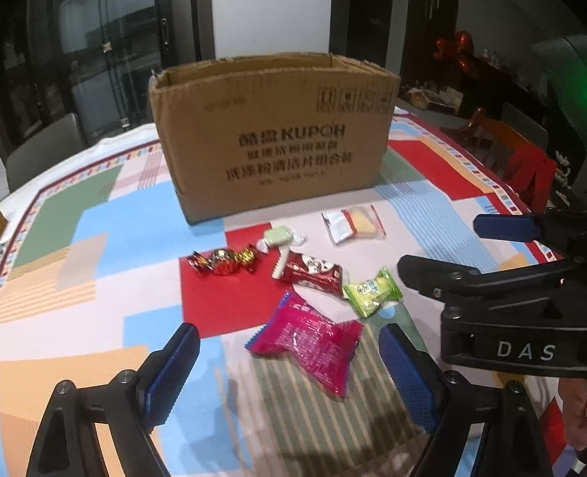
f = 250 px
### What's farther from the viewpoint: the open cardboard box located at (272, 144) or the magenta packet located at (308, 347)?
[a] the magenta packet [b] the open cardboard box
[b]

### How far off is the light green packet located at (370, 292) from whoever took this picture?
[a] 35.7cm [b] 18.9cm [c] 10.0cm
[b]

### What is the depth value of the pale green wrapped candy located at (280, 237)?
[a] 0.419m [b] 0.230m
[b]

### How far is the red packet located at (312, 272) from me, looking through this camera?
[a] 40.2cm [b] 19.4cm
[b]

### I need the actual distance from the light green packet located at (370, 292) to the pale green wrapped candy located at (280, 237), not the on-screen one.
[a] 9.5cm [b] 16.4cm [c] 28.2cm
[a]

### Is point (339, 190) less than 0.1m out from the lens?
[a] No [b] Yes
[a]

